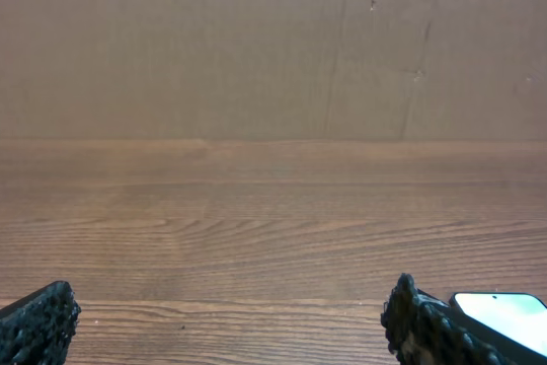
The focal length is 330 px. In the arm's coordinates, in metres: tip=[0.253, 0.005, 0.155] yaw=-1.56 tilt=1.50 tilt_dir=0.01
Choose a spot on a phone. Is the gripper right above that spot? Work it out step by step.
Phone: pixel (512, 312)
Where the gripper would land: below the picture
Gap right in the picture ≈ 0.236 m
Gap up in the picture ≈ 0.121 m
Picture right, in the arm's axes = (cos(yaw), sin(yaw)) = (cos(-1.56), sin(-1.56)) = (0.011, -1.000)
Picture up, in the arm's axes = (-sin(yaw), cos(yaw)) = (1.000, 0.011)
Move = gap right * picture right + gap up * picture up = 0.236 * (0.011, -1.000) + 0.121 * (1.000, 0.011) = (0.124, -0.235) m
Target = tip + move = (0.253, 0.005) + (0.124, -0.235) = (0.377, -0.230) m
Length of the move = sqrt(0.124^2 + (-0.235)^2) = 0.266 m
Lined up (within 0.02 m)? 0.266 >= 0.02, so no
